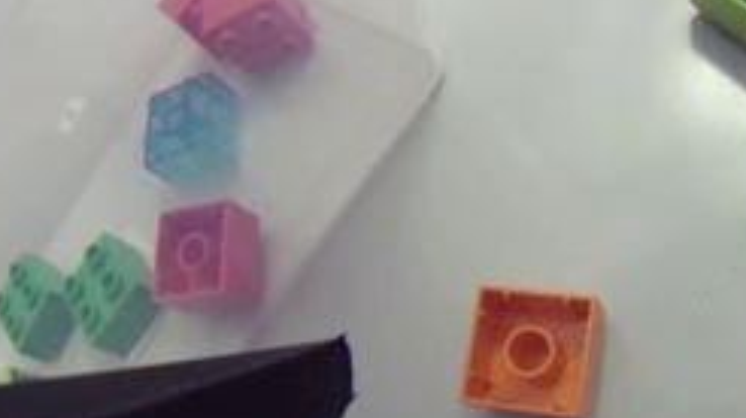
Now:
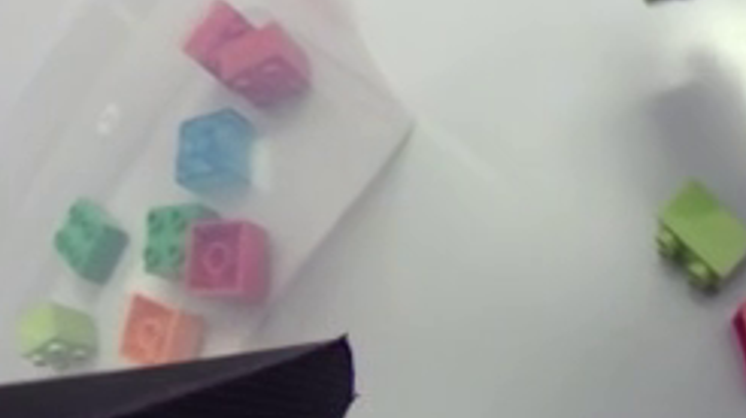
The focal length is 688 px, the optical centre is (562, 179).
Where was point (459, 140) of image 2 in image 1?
[503, 84]
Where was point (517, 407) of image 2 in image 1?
[615, 414]
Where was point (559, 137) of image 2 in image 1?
[631, 68]
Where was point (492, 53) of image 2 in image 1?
out of view
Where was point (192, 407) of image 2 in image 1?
on the gripper
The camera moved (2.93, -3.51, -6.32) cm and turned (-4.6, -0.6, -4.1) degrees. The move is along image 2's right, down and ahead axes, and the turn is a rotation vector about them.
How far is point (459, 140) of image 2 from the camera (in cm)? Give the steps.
Same point in image 1: (503, 84)
Lens distortion: small
Without the rotation = (503, 84) rotated by (4.6, 0.6, 4.1) degrees = (518, 23)
Disparity in y = 23 - 140 = -117 px
Pixels from centre = 23 - 179 = -156 px
Depth = (focal length * move down - pixels from centre * move ahead) / disparity = (688 * (-3.51) - (-156) * (-6.32)) / (-117) = (-2414.88 - 985.92) / (-117) = -3400.8 / (-117) = 29.1 cm
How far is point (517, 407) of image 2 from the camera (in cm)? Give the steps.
Same point in image 1: (615, 414)
Lens distortion: too large to triangulate
Depth ~ 24.8 cm
